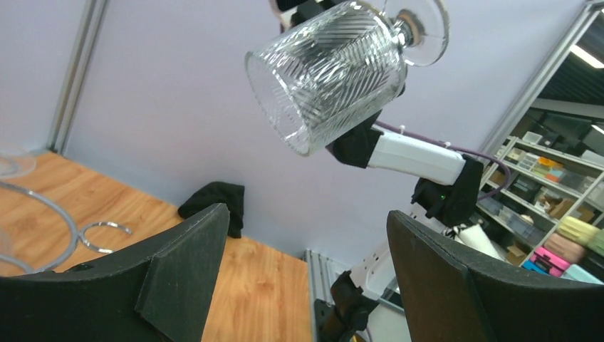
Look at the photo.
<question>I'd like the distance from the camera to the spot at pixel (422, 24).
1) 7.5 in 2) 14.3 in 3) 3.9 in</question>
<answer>1) 7.5 in</answer>
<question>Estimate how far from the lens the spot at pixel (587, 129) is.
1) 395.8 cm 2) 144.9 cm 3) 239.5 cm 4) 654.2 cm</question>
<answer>1) 395.8 cm</answer>
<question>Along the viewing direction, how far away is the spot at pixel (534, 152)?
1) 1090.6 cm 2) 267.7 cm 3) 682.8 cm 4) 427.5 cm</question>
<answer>4) 427.5 cm</answer>
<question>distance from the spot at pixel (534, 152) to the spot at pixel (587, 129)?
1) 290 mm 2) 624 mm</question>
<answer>2) 624 mm</answer>
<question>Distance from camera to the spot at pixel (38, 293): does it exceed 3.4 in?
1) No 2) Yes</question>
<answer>1) No</answer>
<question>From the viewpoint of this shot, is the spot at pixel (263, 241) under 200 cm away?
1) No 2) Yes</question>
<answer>2) Yes</answer>
